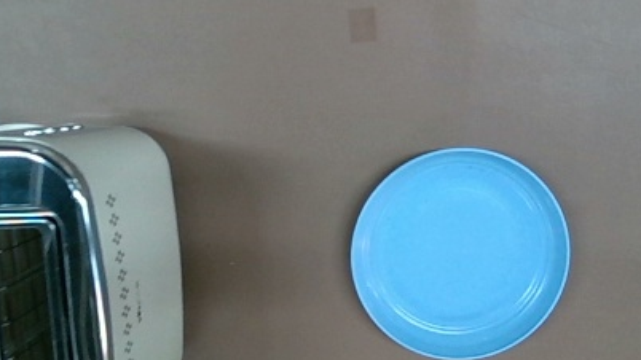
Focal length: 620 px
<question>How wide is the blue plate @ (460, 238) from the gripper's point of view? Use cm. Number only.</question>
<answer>19.8</answer>
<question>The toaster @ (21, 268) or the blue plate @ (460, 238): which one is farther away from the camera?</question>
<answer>blue plate</answer>
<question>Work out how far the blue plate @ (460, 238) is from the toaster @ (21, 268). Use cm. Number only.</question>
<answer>35.5</answer>
